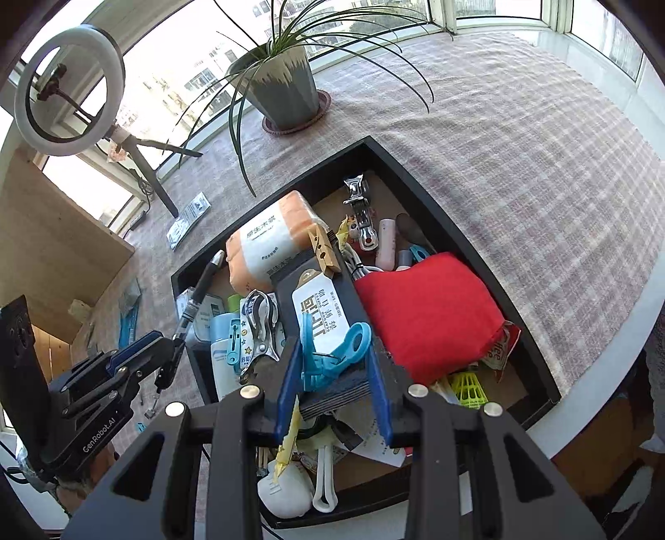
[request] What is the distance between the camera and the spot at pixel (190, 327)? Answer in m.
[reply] Roughly 0.220 m from the viewpoint.
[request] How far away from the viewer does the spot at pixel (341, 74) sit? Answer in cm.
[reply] The camera is 38.7 cm from the spot at pixel (341, 74).
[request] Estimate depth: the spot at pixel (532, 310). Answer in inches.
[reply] Around 7.8 in.
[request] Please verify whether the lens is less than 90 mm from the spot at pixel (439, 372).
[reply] No
